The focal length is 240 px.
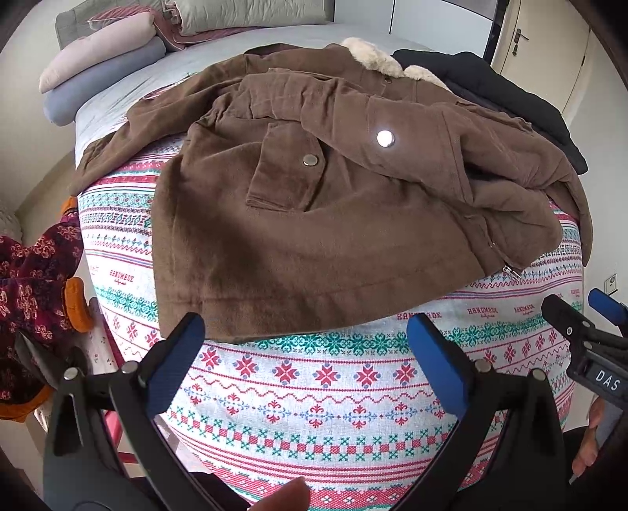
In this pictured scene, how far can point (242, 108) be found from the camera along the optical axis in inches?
10.72

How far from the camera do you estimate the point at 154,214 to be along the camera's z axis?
171mm

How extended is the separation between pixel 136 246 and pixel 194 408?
167mm

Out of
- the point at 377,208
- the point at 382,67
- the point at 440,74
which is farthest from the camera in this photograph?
the point at 440,74

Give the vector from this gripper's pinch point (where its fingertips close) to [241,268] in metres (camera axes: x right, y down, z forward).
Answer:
(-0.044, -0.020, 0.036)

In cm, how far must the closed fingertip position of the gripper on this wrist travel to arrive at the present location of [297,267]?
5.0

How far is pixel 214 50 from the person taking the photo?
2.167 feet

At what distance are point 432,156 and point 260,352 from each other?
0.673 feet

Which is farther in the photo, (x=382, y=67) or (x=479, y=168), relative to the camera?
(x=382, y=67)

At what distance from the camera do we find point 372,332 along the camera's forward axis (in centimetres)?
17.4

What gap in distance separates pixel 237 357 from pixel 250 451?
75mm

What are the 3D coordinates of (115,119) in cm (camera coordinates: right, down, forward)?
(-45.1, -30.5, 38.2)

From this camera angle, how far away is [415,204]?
211 millimetres

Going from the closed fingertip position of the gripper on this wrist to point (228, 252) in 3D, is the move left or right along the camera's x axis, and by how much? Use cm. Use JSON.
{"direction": "left", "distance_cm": 5.5}

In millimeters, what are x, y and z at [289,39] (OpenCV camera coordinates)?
(-61, -847, 715)

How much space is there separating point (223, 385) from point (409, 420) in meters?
0.14

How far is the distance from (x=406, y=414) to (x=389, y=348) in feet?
0.19

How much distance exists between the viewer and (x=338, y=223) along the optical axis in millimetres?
194

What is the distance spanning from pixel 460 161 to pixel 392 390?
0.19m

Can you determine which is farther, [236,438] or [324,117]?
[324,117]

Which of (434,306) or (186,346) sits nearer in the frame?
(186,346)

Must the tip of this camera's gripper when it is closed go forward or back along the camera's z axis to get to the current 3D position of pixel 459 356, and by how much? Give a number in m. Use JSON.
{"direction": "back", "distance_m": 0.060}

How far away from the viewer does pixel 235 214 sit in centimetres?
19.5

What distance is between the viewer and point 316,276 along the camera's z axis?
0.17 m

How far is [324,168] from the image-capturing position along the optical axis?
23.7 centimetres

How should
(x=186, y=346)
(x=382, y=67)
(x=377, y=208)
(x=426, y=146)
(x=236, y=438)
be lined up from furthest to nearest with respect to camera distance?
(x=382, y=67) → (x=377, y=208) → (x=426, y=146) → (x=236, y=438) → (x=186, y=346)

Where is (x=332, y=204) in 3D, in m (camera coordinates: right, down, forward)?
(0.024, -0.036, 0.204)
